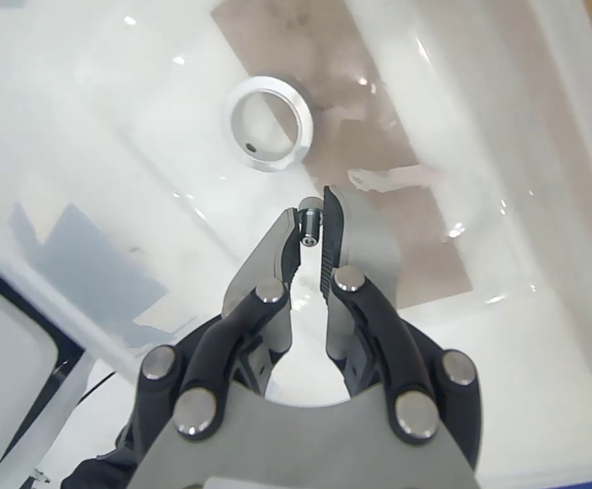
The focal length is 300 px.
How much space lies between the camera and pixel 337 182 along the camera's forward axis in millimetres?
176

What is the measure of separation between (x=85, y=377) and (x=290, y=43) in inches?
19.30

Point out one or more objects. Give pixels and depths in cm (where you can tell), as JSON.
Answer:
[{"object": "silver metal ring", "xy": [267, 124]}, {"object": "small silver bolt", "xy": [308, 220], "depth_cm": 12.5}]

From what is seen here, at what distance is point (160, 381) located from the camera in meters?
0.072

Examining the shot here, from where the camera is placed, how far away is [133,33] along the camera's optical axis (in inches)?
5.74

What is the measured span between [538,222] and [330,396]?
0.759 feet

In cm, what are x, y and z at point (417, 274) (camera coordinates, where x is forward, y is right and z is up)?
(20.2, 8.3, -1.9)

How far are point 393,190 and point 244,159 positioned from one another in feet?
0.286

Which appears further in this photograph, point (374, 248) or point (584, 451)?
point (584, 451)

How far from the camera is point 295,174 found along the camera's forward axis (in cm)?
17.9

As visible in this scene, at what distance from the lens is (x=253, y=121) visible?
16.4 cm

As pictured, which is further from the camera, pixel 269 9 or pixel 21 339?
pixel 21 339

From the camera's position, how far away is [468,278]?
196 millimetres

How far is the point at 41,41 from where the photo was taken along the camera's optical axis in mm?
152

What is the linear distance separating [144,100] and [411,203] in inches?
6.68

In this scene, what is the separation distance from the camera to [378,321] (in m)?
0.080

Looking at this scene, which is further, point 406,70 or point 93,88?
point 93,88

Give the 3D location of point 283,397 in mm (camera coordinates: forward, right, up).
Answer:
(320, -9, -152)
